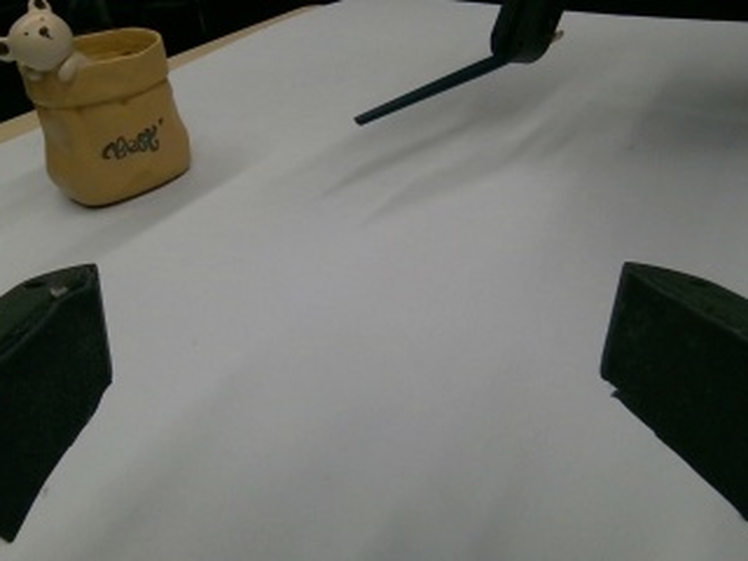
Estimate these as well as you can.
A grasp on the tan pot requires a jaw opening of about 7.0 centimeters.
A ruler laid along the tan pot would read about 10.1 centimeters.
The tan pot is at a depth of 26.5 centimeters.
